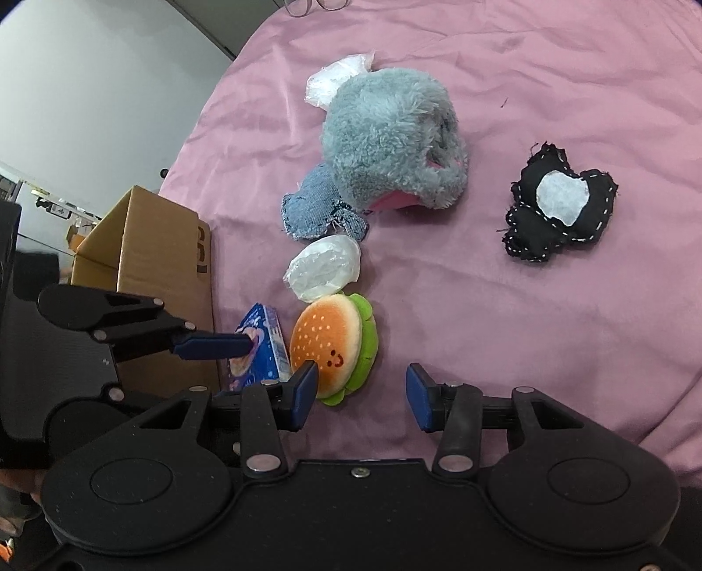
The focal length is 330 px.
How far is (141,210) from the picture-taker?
0.731 feet

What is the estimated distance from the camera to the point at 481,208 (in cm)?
17.8

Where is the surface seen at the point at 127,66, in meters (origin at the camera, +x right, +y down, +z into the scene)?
(-0.949, -0.913, 0.839)

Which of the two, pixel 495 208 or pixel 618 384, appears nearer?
pixel 618 384

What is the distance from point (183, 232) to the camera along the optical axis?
26.1cm

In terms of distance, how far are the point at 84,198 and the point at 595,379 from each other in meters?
1.482

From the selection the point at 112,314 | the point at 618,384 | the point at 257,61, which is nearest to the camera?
the point at 618,384

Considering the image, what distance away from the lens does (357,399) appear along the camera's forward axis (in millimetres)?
189

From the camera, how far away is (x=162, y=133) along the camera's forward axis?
1.113 metres

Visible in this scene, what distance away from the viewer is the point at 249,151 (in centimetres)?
30.9

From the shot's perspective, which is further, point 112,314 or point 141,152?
point 141,152

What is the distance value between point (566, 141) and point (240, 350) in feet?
0.821

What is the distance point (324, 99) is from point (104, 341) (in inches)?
9.76

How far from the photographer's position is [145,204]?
0.747 ft

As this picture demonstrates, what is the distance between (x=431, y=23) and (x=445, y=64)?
0.079 metres

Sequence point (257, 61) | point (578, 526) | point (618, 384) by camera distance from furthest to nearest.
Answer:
point (257, 61)
point (618, 384)
point (578, 526)

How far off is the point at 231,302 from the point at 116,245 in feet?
0.548

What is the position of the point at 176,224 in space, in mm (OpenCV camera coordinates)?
(-164, -58, 255)

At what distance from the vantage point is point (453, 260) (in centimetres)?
17.9

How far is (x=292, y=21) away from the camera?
359mm

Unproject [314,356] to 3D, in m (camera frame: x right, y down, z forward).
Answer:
(-0.025, 0.036, 0.174)

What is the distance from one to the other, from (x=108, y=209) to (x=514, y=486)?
1.477 meters

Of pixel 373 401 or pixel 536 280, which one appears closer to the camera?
pixel 536 280
